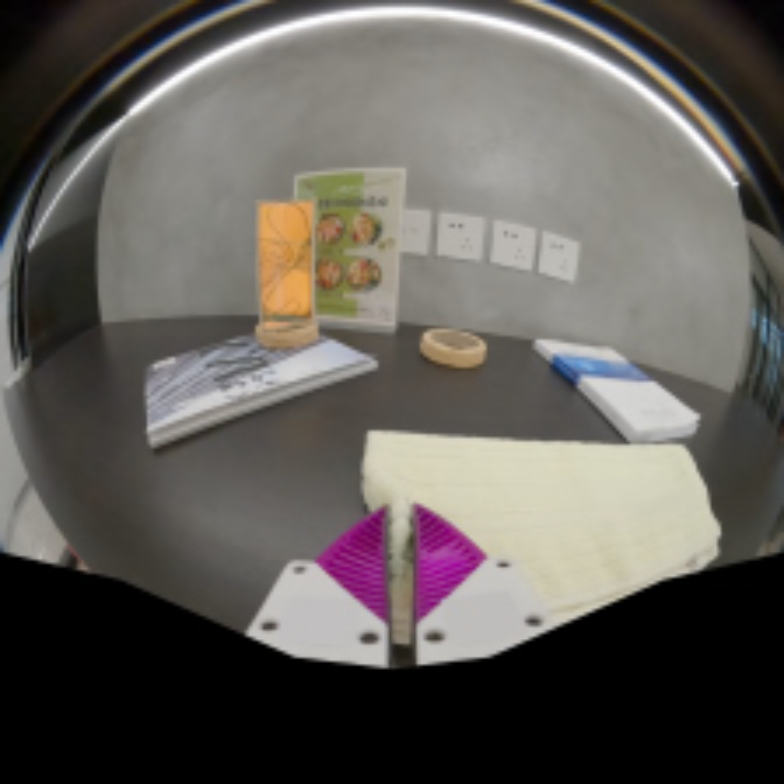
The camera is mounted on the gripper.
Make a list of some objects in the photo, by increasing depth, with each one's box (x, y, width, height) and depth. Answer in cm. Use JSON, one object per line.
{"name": "cream towel", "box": [364, 430, 357, 214], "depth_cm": 17.3}
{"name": "book", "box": [147, 336, 231, 112], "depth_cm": 32.6}
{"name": "orange sign", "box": [259, 203, 56, 126], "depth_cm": 38.5}
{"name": "tape roll", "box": [420, 329, 66, 39], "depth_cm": 43.3}
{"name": "green menu poster", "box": [294, 168, 112, 164], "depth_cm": 47.3}
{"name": "white wall socket", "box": [539, 231, 42, 53], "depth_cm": 50.2}
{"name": "white wall socket", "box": [490, 220, 46, 50], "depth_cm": 50.8}
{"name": "white wall socket", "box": [438, 214, 48, 48], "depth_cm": 51.4}
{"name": "white wall socket", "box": [399, 210, 31, 46], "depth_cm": 52.5}

